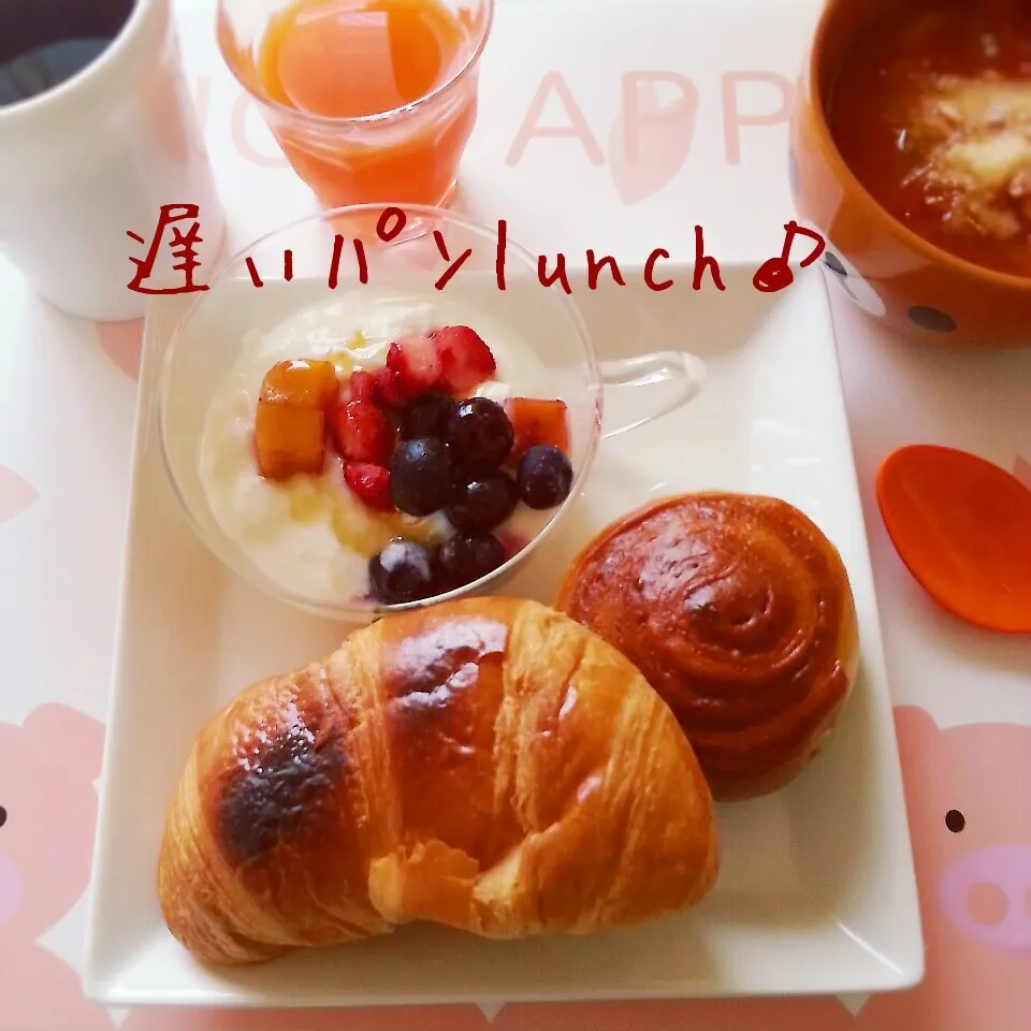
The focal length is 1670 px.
Q: Measure how far the swirl pastry bun @ <727, 628> and the croissant @ <437, 792> are from each other. In millimetres, please. Just the number.
A: 77
Q: Compute the depth of the diced mango @ <289, 439> in camera coordinates. In millimetres, please. Just the number.
A: 415
Q: distance from the glass dessert cup @ <376, 291> to the blueberry @ <421, 476>? In millimetres, please. Just the number.
A: 77
Q: What depth would a depth sensor at the camera report for the croissant @ <437, 792>? In millimetres, please. Just the number.
A: 358
Q: From the camera, how far is the blueberry @ <421, 476>? In millimetres, please. Just the number.
A: 400
Q: Is the swirl pastry bun nearer than 500 millimetres to the camera or not? Yes or no?
A: Yes
Q: Let me know the depth of the white square plate. In millimetres, please. Just the number.
A: 396
Q: camera to pixel <778, 522> distance pls
In millimetres, please. Just the number.
A: 400
